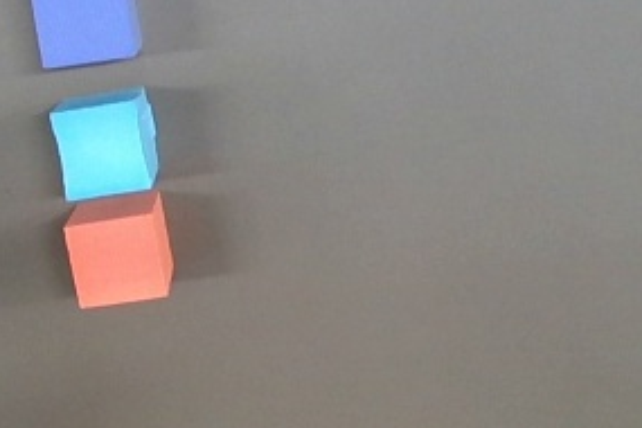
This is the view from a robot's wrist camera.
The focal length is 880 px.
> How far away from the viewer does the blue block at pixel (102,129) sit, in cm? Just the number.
58.5
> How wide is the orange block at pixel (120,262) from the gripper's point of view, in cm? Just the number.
6.7
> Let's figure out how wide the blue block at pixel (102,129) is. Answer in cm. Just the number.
6.5
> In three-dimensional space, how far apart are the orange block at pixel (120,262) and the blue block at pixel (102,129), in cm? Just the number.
9.1
